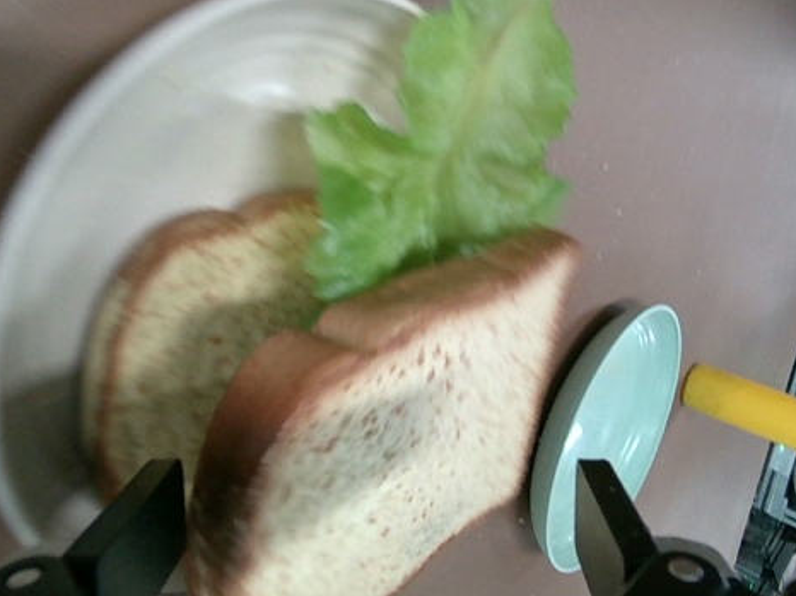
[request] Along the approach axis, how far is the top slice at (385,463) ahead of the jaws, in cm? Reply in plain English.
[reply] Approximately 0.9 cm.
